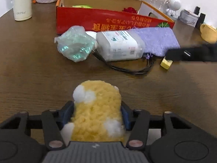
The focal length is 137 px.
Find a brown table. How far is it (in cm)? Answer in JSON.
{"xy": [5, 75], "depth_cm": 20.2}
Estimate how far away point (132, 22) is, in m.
0.321
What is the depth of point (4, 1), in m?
0.579
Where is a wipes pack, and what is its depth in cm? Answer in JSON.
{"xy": [119, 45], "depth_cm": 24.0}
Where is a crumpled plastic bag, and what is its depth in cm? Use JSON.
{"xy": [75, 44], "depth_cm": 22.4}
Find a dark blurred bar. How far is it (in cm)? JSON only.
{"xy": [206, 54], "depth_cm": 10.4}
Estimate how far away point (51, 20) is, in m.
0.391
